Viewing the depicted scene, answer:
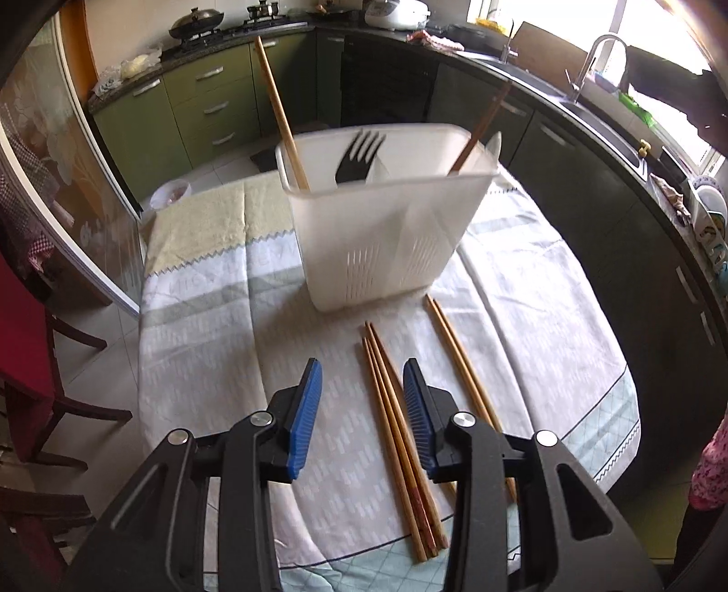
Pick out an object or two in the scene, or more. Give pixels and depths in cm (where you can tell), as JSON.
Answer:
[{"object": "white utensil caddy", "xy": [382, 237], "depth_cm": 18.9}, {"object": "light chopstick", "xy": [280, 114]}, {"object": "black fork", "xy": [360, 157], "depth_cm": 18.8}, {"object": "bench", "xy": [205, 328], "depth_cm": 25.9}, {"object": "darker chopstick", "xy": [482, 128]}]

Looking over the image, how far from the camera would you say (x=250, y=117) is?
1.302m

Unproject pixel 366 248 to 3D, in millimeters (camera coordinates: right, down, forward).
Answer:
(3, -35, 196)

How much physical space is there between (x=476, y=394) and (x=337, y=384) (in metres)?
0.133

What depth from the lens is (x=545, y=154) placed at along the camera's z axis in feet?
2.121

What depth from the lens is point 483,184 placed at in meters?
0.166

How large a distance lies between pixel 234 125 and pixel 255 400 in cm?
164.8

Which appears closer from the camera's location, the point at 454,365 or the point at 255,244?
the point at 454,365

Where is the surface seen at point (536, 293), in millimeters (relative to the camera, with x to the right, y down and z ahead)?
(221, -6, 306)

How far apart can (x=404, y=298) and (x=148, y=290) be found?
30.7 cm

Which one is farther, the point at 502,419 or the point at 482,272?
the point at 482,272

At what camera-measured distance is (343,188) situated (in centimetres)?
13.9

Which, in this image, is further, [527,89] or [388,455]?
[527,89]

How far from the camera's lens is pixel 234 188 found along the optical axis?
35.9cm

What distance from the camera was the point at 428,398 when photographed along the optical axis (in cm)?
9.1

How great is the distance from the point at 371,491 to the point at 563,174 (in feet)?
3.051

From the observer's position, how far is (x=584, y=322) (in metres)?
0.292

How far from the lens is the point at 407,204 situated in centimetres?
16.5
